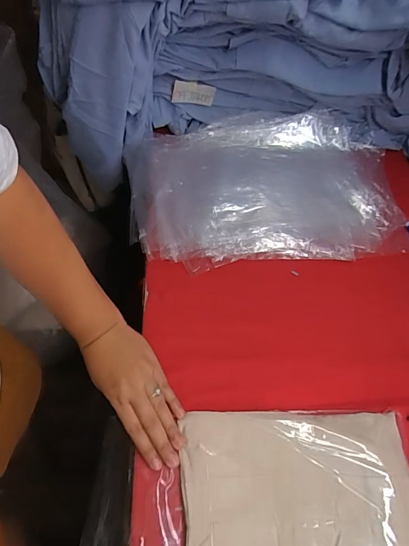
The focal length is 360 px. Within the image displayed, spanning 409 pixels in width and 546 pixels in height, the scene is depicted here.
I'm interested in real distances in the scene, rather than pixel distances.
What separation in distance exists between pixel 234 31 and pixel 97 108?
24.3 cm

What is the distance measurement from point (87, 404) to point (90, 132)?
0.95 metres

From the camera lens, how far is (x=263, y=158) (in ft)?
2.16

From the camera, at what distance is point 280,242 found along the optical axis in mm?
567

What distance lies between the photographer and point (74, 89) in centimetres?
54.9

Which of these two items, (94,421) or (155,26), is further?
(94,421)

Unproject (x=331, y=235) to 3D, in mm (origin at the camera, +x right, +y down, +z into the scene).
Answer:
(203, -61, 586)

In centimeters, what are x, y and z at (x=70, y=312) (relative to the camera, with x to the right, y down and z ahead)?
(-15.9, 4.7, 42.8)

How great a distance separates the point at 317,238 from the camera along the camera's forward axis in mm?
577

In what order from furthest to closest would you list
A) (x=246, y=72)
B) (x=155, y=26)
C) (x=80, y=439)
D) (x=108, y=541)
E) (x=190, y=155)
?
(x=80, y=439) → (x=190, y=155) → (x=246, y=72) → (x=155, y=26) → (x=108, y=541)

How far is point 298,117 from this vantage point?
0.67 m

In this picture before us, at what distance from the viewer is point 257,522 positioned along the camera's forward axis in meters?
0.40

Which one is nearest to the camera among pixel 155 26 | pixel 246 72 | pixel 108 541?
pixel 108 541

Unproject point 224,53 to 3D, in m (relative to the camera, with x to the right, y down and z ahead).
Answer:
(0.031, -0.350, 0.566)

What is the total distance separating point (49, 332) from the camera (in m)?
0.95

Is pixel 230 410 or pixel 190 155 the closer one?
pixel 230 410

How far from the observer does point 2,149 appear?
305 millimetres

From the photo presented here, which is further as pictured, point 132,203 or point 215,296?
point 132,203

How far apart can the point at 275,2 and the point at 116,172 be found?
37.3 centimetres

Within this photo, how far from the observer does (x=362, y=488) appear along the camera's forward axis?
0.41 meters

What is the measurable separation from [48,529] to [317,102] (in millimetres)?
1267

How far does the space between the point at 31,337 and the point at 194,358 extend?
624 mm

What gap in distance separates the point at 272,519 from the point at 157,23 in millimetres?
625
